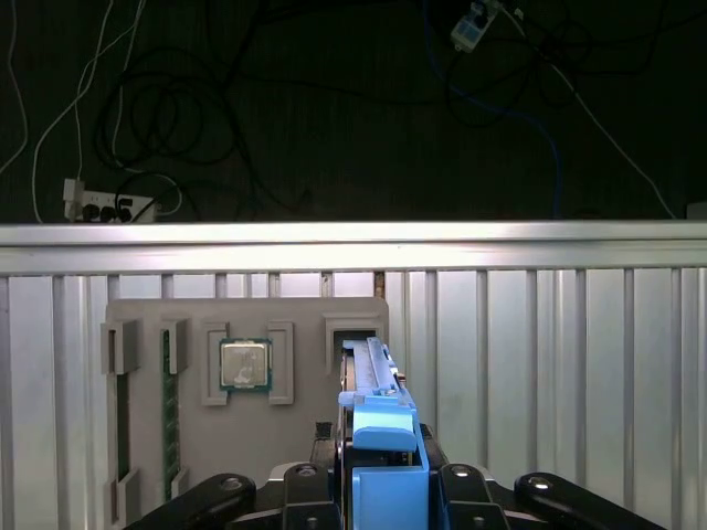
Query: The spot at pixel (x=359, y=48) and the grey moulded holder seen at (x=155, y=320): which of them is farther from the lens?
Result: spot at pixel (x=359, y=48)
Query: What's the depth to the spot at pixel (x=144, y=394) (centimeters)?
Result: 31.5
Query: 10 centimeters — is the spot at pixel (x=23, y=507) closer than that to the camera? Answer yes or no.
Result: No
Query: Estimate depth: the spot at pixel (x=399, y=299). I need it in centimeters.
Result: 33.4
